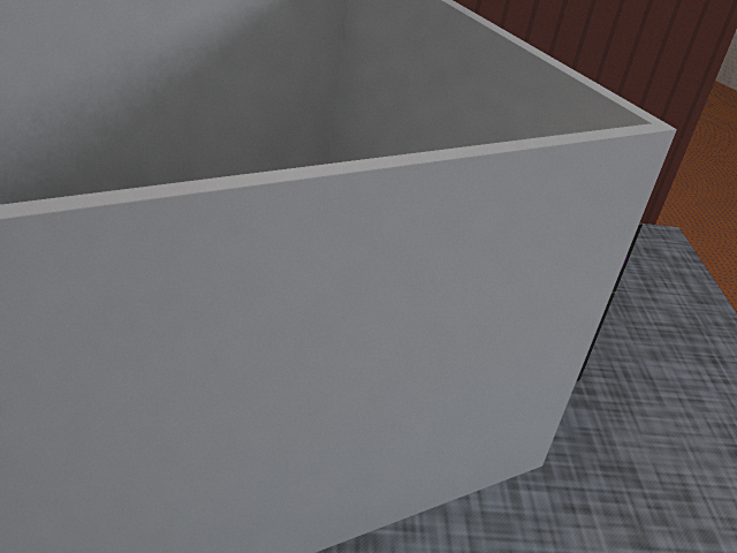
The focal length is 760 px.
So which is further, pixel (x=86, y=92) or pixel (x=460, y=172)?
Probably pixel (x=86, y=92).
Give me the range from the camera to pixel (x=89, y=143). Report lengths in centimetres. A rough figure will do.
51 centimetres or so.
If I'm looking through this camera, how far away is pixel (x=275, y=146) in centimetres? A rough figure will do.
Approximately 59 centimetres.
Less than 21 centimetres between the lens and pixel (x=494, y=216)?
no
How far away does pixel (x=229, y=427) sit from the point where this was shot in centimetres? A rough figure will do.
The camera is 30 centimetres from pixel (x=229, y=427).
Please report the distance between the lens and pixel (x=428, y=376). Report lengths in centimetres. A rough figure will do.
It's 35 centimetres away.
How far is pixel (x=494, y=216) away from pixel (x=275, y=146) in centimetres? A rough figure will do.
Straight line: 32 centimetres.
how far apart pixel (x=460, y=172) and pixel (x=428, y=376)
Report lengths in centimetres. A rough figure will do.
Roughly 11 centimetres.
